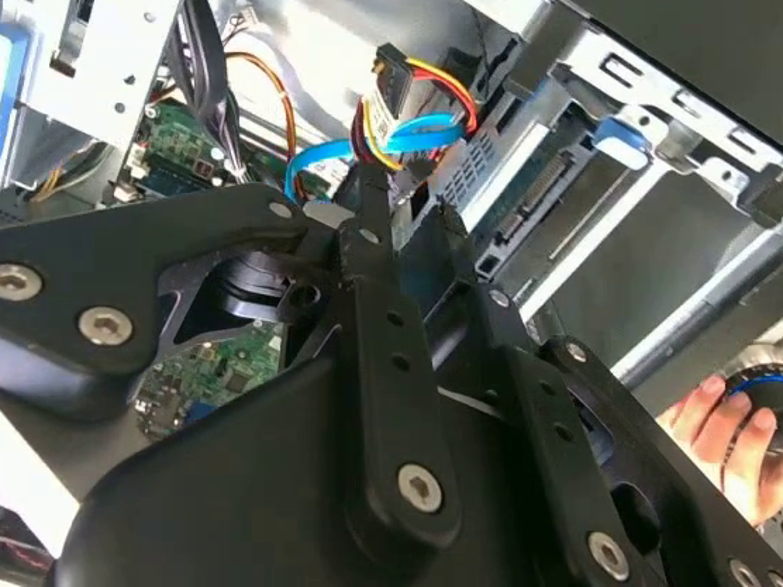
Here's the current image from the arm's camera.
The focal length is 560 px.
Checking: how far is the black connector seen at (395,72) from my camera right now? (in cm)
It's roughly 19.5 centimetres from the lens.
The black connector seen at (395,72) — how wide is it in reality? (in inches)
0.5 inches, roughly.
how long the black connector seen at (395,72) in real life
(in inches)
Around 0.9 inches, longest side.
